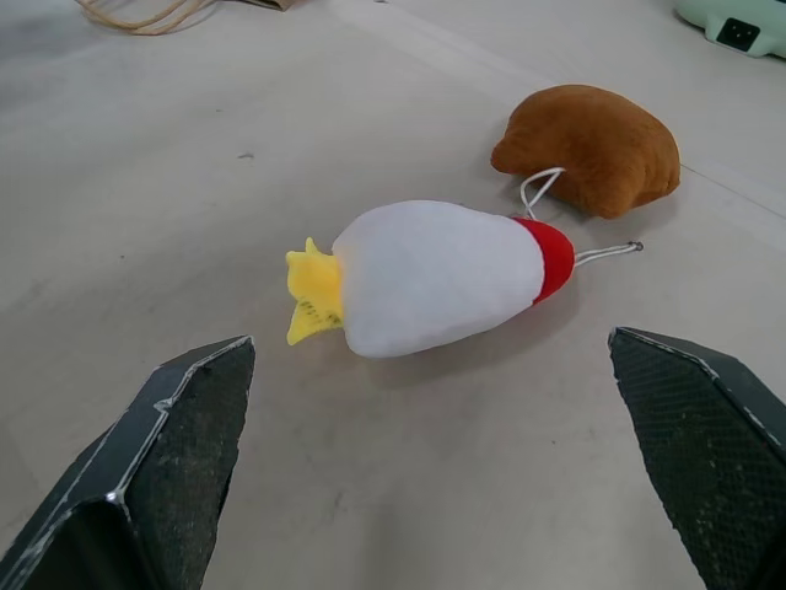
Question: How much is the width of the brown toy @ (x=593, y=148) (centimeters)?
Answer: about 5.7 centimeters

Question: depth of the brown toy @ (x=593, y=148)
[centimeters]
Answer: about 22.7 centimeters

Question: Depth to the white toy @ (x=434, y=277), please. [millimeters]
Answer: about 163 millimeters

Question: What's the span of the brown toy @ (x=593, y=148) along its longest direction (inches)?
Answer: about 3.5 inches

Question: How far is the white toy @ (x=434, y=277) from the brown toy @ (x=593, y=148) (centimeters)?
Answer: about 12.1 centimeters

